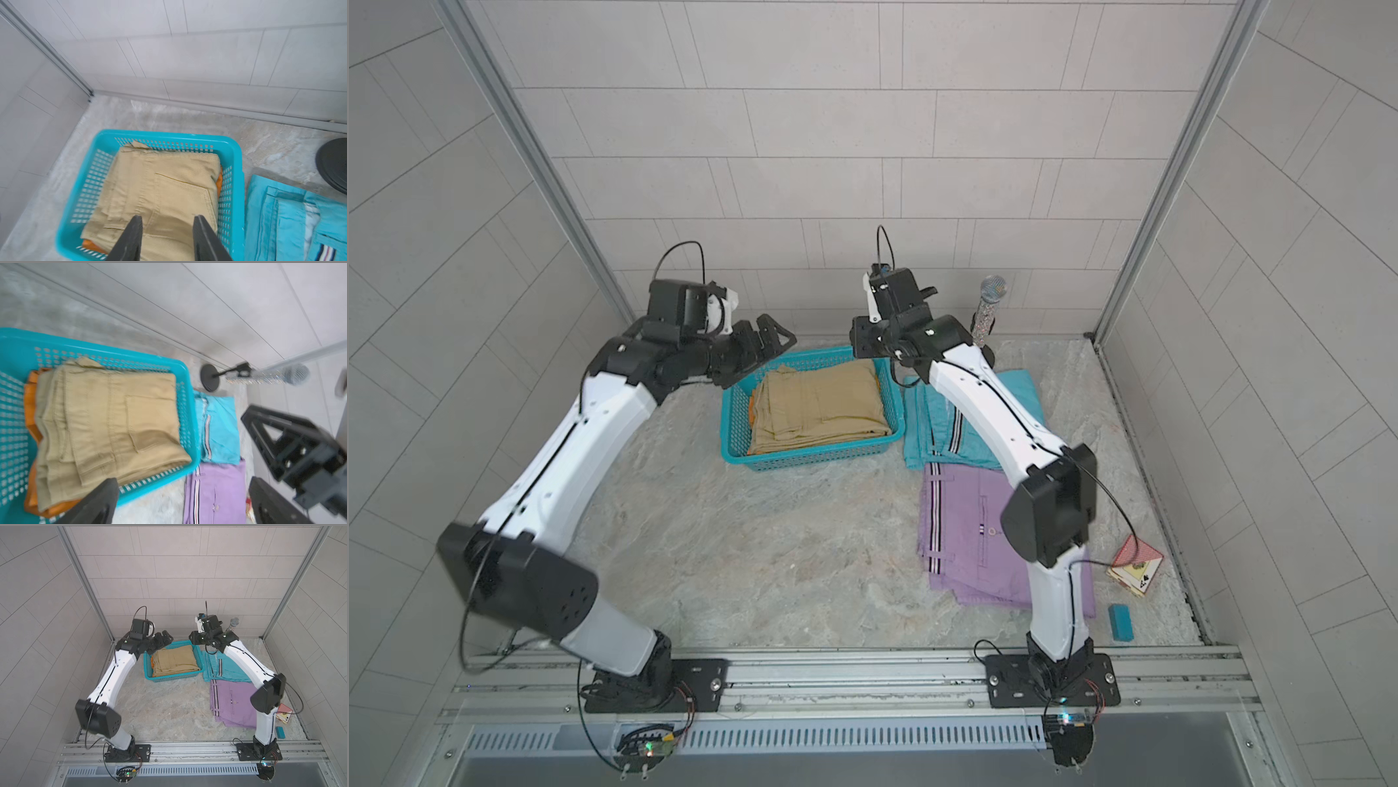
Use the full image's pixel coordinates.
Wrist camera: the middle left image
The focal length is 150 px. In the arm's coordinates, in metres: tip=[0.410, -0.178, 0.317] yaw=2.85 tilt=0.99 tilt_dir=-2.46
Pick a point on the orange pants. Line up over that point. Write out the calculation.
Orange pants: pixel (29, 398)
Spot straight below the gripper: (108, 457)
Error right in the image ≈ -0.117 m
Error up in the image ≈ 0.087 m
Image right, in the arm's axes = (cos(yaw), sin(yaw)) = (cos(2.85), sin(2.85)) = (-0.958, 0.287)
Image up, in the arm's axes = (-sin(yaw), cos(yaw)) = (-0.287, -0.958)
Move = error right * image right + error up * image up = -0.117 * (-0.958, 0.287) + 0.087 * (-0.287, -0.958) = (0.087, -0.117) m
Goal = tip + move = (0.410, -0.178) + (0.087, -0.117) = (0.497, -0.295) m
Distance to move = sqrt(0.087^2 + (-0.117)^2) = 0.146 m
Lined up already (within 0.02 m)? 0.146 >= 0.02, so no
